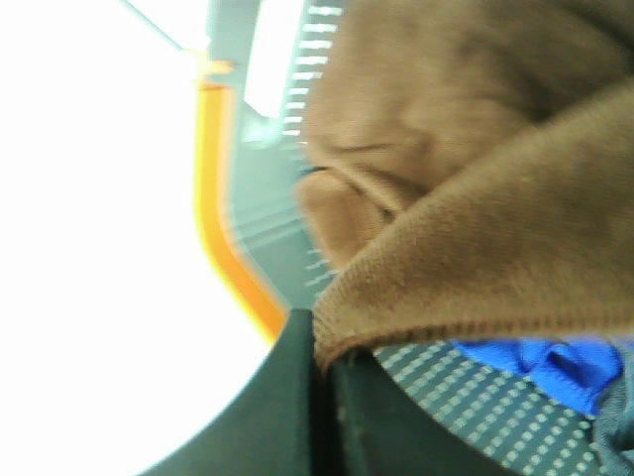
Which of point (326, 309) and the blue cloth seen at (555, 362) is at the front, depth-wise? Point (326, 309)
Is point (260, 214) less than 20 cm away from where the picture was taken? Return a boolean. False
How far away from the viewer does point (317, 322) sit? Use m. 0.107 m
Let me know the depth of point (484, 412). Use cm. 30.5 cm
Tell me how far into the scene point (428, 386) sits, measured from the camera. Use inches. 12.2 in
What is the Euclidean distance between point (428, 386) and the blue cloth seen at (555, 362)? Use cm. 8.3 cm
